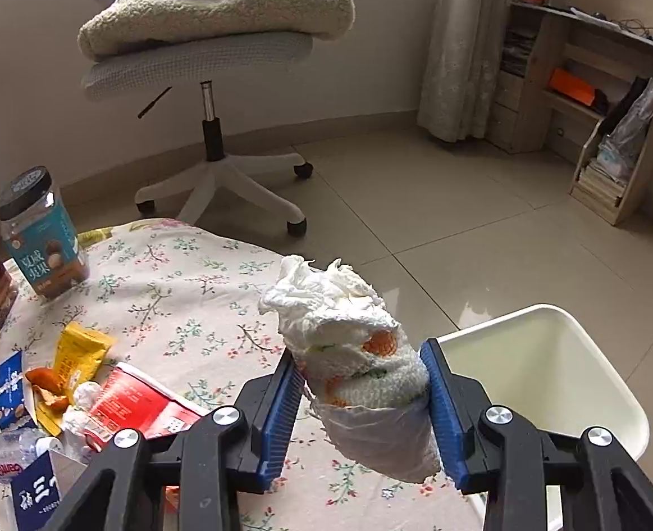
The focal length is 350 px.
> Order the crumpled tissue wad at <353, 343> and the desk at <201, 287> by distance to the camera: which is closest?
crumpled tissue wad
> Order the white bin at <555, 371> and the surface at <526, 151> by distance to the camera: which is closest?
white bin at <555, 371>
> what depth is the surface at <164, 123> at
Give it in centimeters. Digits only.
109.5
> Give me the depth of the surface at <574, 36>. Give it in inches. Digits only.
39.7
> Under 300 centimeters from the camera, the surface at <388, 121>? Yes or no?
yes
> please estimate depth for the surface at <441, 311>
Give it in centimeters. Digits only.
70.1
